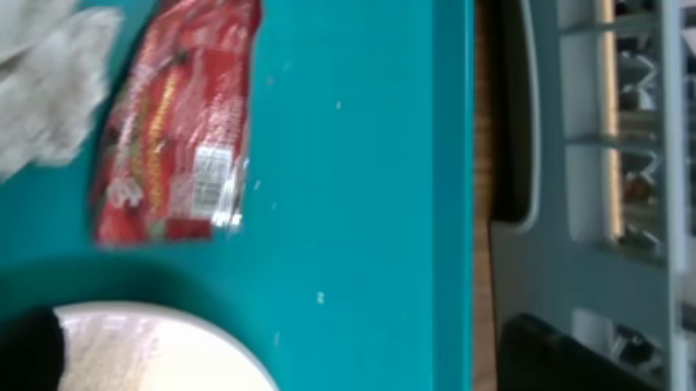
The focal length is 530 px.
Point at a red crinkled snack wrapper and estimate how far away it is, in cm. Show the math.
Position in the image: (171, 170)
Endpoints: (123, 87), (248, 100)
Size in the image = √((248 - 123)² + (100 - 87)²) = 126 px
True size ≈ 5.4 cm
Distance = focal length · true size / size in the image = 530 · 5.4 / 126 = 22.7 cm
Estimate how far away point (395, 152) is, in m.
0.280
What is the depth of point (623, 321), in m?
0.243
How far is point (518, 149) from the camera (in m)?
0.289
